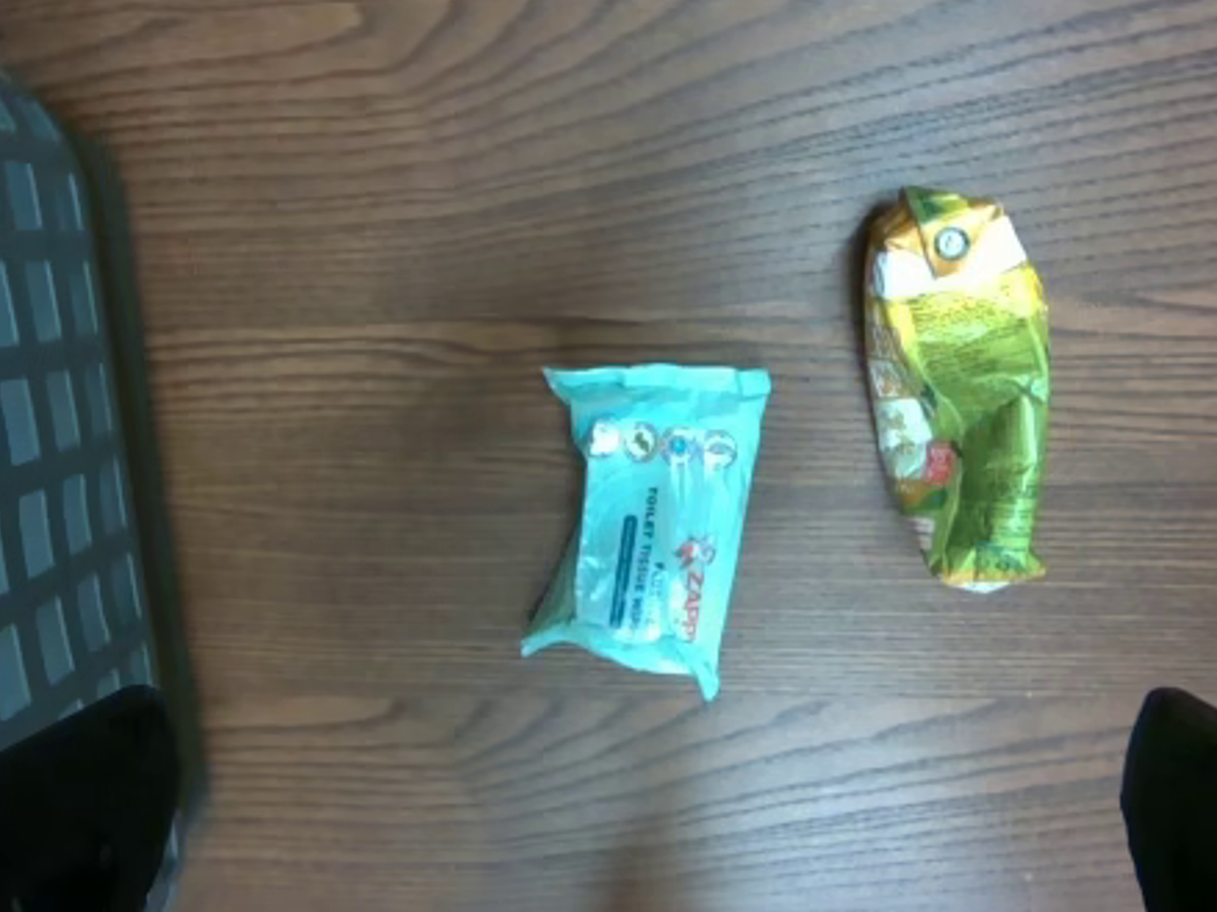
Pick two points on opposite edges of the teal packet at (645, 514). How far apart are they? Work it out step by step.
Real span ≈ 12.4 cm
Opposite edges: (632, 667), (659, 367)
Span in the image = √((659 − 632)² + (667 − 367)²) = 301 px
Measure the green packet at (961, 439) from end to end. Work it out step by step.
Real span ≈ 13.1 cm
Opposite edges: (951, 196), (968, 589)
Span in the image = √((968 − 951)² + (589 − 196)²) = 393 px
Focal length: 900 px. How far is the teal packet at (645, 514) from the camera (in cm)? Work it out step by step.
Distance = focal length × real span / span in the image = 900 × 12.4 / 301 = 37.1 cm
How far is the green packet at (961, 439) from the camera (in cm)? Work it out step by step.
Distance = focal length × real span / span in the image = 900 × 13.1 / 393 = 30.0 cm
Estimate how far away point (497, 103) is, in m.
0.346
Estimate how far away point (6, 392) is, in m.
0.274
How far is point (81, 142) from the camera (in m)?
0.364
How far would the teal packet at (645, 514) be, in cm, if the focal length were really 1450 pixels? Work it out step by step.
Distance = focal length × real span / span in the image = 1450 × 12.4 / 301 = 59.7 cm
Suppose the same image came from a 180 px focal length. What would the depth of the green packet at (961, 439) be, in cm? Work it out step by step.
Distance = focal length × real span / span in the image = 180 × 13.1 / 393 = 6.0 cm
